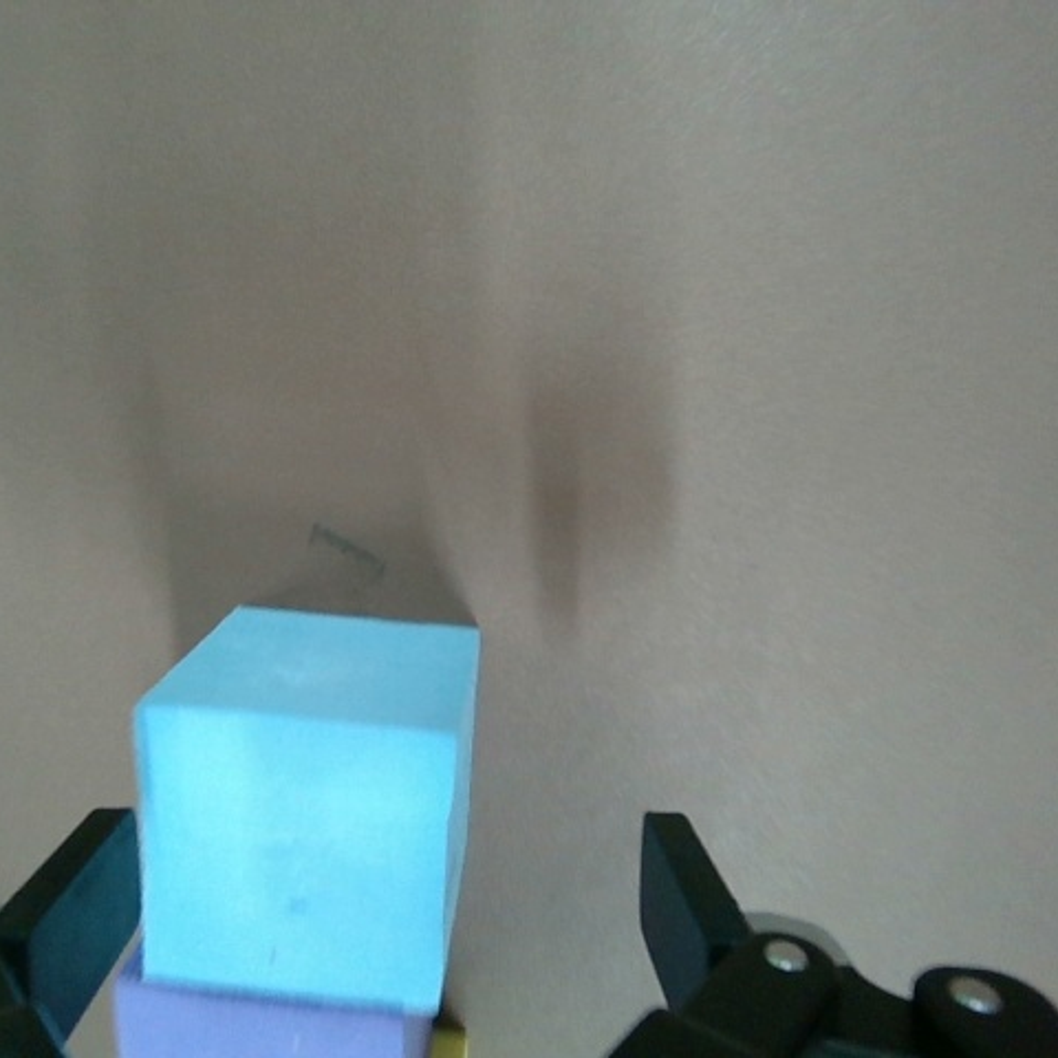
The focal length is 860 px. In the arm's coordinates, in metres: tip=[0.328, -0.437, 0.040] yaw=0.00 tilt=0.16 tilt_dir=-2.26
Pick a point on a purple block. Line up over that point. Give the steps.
Purple block: pixel (159, 1019)
Where the gripper would land: (389, 861)
Gap right in the image ≈ -0.044 m
Gap up in the image ≈ -0.029 m
Image right, in the arm's axes = (cos(yaw), sin(yaw)) = (cos(0.00), sin(0.00)) = (1.000, 0.000)
Image up, in the arm's axes = (-sin(yaw), cos(yaw)) = (0.000, 1.000)
Move = gap right × image right + gap up × image up = -0.044 × (1.000, 0.000) + (-0.029) × (0.000, 1.000) = (-0.044, -0.029) m
Target = tip + move = (0.328, -0.437) + (-0.044, -0.029) = (0.284, -0.466) m
Length of the move = √((-0.044)² + (-0.029)²) = 0.053 m
Lined up before moving (within 0.02 m)? 0.053 ≥ 0.02, so no
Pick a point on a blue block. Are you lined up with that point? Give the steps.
Blue block: pixel (307, 739)
Where the gripper would land: (389, 861)
Gap right in the image ≈ -0.011 m
Gap up in the image ≈ 0.031 m
Image right, in the arm's axes = (cos(yaw), sin(yaw)) = (cos(0.00), sin(0.00)) = (1.000, 0.000)
Image up, in the arm's axes = (-sin(yaw), cos(yaw)) = (0.000, 1.000)
Move = gap right × image right + gap up × image up = -0.011 × (1.000, 0.000) + 0.031 × (0.000, 1.000) = (-0.011, 0.031) m
Target = tip + move = (0.328, -0.437) + (-0.011, 0.031) = (0.317, -0.406) m
Length of the move = √((-0.011)² + 0.031²) = 0.033 m
Lined up (within 0.02 m)? 0.033 ≥ 0.02, so no
